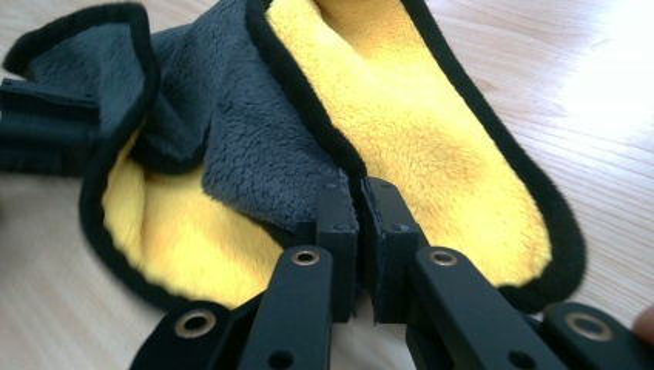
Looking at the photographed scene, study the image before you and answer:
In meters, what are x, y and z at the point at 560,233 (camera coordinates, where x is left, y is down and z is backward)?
(-0.069, 0.015, -0.099)

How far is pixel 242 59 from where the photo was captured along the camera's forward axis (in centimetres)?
13.2

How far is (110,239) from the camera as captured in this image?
4.27 inches

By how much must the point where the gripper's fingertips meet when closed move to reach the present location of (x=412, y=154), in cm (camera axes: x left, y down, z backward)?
(-2.2, -1.7, -0.7)

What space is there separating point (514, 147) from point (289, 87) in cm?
8.7

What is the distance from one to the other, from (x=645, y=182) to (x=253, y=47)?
0.545 ft

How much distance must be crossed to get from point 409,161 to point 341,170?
2.6 cm

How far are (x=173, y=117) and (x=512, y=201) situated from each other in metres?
0.14

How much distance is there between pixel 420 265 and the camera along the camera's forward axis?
6.8 centimetres

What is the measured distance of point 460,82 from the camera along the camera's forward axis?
0.15 metres

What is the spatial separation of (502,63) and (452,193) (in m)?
0.11

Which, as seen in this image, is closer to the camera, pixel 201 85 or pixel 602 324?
pixel 602 324

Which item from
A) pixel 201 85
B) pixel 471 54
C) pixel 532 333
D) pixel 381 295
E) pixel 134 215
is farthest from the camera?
pixel 471 54

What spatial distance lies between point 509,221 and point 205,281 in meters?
0.10

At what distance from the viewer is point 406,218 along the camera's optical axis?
0.08 m

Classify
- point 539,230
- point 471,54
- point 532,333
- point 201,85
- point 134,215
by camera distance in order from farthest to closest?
point 471,54 > point 201,85 > point 134,215 > point 539,230 > point 532,333

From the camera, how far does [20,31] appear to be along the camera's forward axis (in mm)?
272

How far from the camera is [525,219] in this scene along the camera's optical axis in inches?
4.07

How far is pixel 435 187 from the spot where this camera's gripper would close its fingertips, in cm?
2.9

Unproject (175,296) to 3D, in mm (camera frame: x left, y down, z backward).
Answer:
(45, 34, -100)

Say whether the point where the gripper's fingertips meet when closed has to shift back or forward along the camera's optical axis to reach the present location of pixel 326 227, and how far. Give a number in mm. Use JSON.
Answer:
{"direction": "back", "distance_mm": 34}

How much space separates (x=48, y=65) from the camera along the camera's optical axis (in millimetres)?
167

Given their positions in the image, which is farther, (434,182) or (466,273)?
(434,182)

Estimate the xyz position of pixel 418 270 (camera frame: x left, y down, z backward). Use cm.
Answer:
(-1.9, 1.8, -6.8)

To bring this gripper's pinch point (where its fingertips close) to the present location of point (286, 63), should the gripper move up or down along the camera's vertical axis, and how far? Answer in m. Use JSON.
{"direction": "up", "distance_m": 0.052}

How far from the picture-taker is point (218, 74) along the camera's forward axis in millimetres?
138

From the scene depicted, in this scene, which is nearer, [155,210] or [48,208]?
[155,210]
